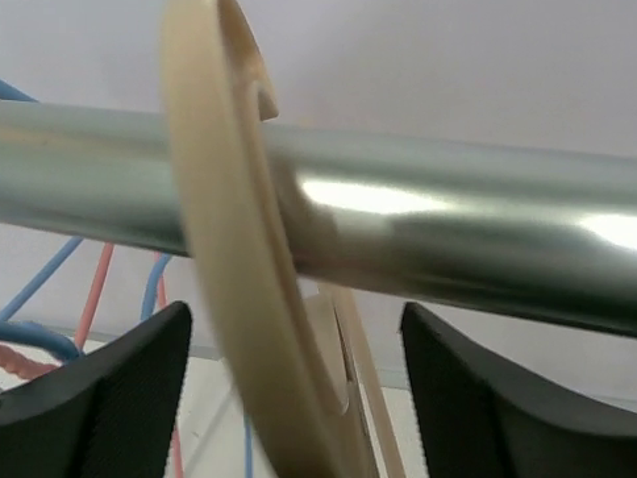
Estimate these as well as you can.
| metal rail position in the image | (507, 233) |
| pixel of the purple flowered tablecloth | Can't see any purple flowered tablecloth. |
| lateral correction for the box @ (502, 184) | Not found. |
